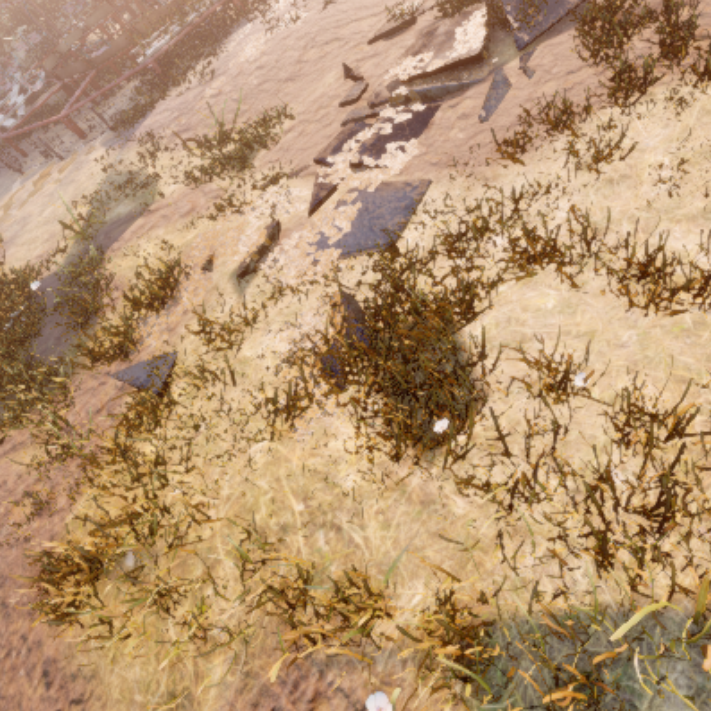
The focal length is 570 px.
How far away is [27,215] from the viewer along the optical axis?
51.1 ft

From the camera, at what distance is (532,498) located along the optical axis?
468 centimetres

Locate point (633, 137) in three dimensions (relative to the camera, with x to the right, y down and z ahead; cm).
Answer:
(362, -284, 676)

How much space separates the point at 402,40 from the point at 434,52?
68.1 inches

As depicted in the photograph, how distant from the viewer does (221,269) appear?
943 centimetres

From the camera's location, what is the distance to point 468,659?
442cm

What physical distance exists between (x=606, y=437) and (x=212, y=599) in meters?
3.91

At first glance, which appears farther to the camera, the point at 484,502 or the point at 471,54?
the point at 471,54

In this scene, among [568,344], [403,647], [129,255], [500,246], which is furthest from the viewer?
[129,255]

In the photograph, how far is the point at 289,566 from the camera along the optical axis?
5502 millimetres

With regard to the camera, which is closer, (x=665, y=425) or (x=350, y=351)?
(x=665, y=425)

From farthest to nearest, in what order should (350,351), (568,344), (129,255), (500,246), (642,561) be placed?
(129,255)
(500,246)
(350,351)
(568,344)
(642,561)

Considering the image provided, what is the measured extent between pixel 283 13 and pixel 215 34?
6.94 feet

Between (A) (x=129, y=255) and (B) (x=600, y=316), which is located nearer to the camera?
(B) (x=600, y=316)

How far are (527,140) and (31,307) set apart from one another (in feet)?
32.2

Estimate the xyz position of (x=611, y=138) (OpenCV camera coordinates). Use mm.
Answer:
(3406, -2879, 6938)

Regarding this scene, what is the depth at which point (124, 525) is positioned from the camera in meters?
7.01

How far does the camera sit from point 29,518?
27.2ft

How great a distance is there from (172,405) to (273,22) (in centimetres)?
1188

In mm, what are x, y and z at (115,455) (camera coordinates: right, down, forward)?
(-2943, 1176, 7887)

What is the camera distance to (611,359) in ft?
17.4

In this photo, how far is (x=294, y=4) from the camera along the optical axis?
14.8m

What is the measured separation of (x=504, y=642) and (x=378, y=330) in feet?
11.0
